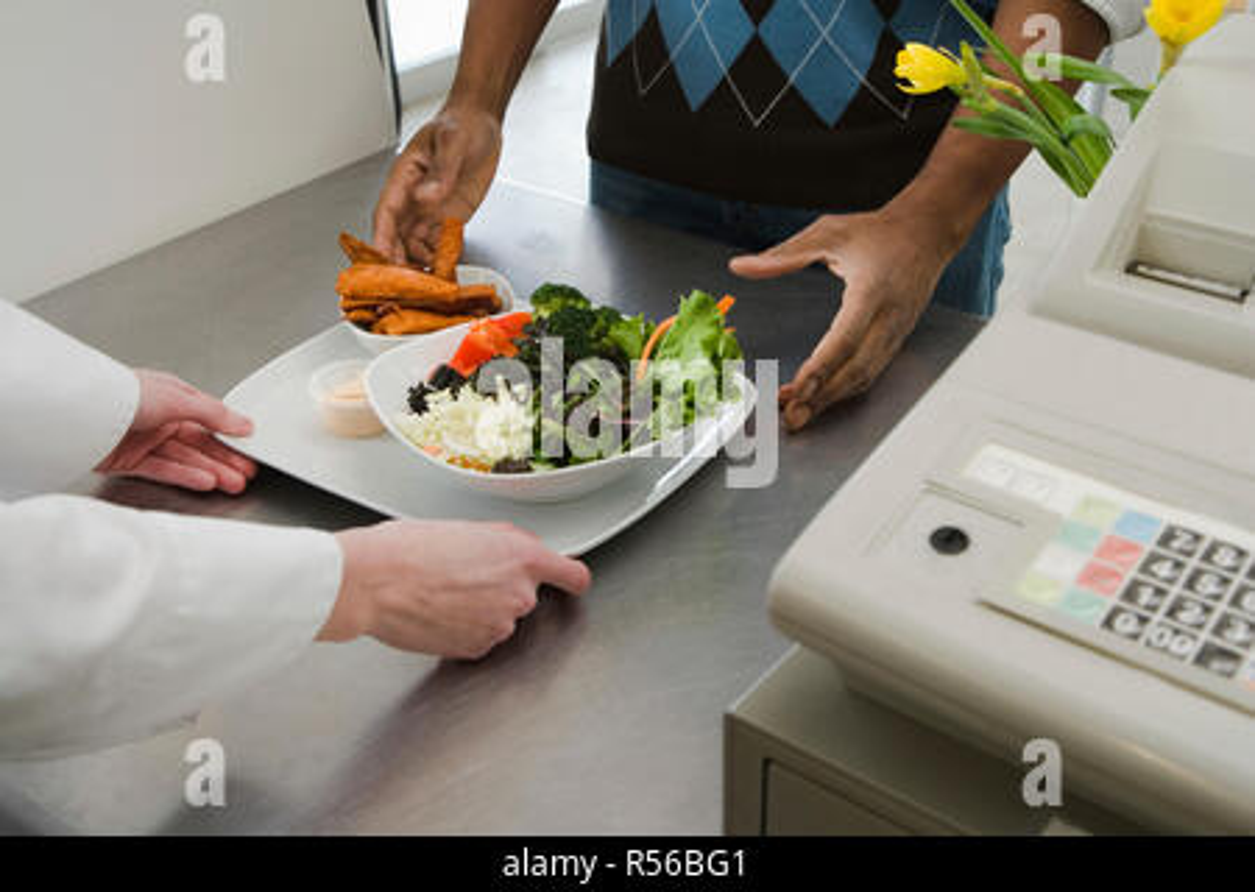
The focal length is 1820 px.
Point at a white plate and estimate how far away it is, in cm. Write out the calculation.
Location: (422, 483)
Endpoints: (227, 400), (656, 505)
Size in pixels = sqrt((656 - 227)^2 + (505 - 400)^2) = 442 px
Real size: about 33.2 cm
Distance = focal length * real size / size in pixels = 1820 * 33.2 / 442 = 136.7 cm
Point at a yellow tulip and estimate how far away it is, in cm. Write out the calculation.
Location: (927, 68)
Endpoints: (896, 68), (966, 73)
Size in pixels = sqrt((966 - 896)^2 + (73 - 68)^2) = 70 px
Real size: about 4.7 cm
Distance = focal length * real size / size in pixels = 1820 * 4.7 / 70 = 122.2 cm
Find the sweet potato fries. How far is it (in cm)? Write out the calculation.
Location: (411, 288)
Endpoints: (336, 285), (500, 299)
Size in pixels = sqrt((500 - 336)^2 + (299 - 285)^2) = 165 px
Real size: about 13.4 cm
Distance = focal length * real size / size in pixels = 1820 * 13.4 / 165 = 147.8 cm
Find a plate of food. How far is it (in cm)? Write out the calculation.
Location: (561, 394)
Endpoints: (377, 413), (743, 374)
Size in pixels = sqrt((743 - 377)^2 + (413 - 374)^2) = 368 px
Real size: about 27.0 cm
Distance = focal length * real size / size in pixels = 1820 * 27.0 / 368 = 133.5 cm
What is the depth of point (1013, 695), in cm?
91.6
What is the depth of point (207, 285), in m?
1.630
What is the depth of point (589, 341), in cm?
136.0
